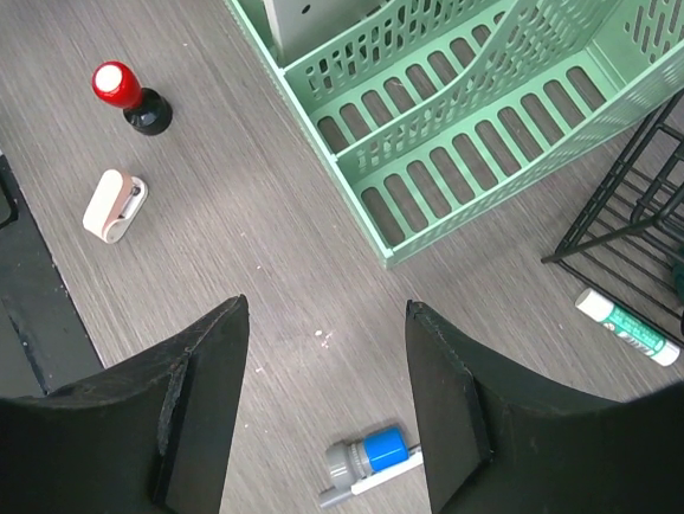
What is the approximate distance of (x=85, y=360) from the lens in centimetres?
42.4

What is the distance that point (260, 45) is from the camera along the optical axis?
352 mm

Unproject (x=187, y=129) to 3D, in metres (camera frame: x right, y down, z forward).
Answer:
(-0.150, -0.123, 0.444)

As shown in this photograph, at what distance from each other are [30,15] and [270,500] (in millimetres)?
541

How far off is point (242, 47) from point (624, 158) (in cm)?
36.4

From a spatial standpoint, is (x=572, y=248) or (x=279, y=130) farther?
(x=279, y=130)

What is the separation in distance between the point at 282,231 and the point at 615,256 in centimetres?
28.8

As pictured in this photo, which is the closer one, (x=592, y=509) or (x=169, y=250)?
(x=592, y=509)

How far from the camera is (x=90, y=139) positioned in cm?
45.2

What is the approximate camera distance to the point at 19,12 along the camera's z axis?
1.568 ft

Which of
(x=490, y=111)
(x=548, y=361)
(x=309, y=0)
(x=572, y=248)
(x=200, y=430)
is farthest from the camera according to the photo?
(x=490, y=111)

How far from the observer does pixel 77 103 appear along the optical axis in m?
0.459

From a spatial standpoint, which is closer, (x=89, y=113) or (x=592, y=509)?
(x=592, y=509)

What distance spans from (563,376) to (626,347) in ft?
0.185

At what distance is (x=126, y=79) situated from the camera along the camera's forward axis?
14.80 inches

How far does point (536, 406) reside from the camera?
0.209ft

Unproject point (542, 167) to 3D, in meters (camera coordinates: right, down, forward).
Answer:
(0.145, -0.065, 0.337)

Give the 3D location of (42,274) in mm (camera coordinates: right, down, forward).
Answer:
(-290, 17, 439)

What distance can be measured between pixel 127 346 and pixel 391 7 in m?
0.367

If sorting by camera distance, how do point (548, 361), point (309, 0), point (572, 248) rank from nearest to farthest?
point (309, 0) → point (572, 248) → point (548, 361)

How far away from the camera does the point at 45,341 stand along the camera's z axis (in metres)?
0.430

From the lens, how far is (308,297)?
41.4cm

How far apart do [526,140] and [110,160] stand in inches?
15.44
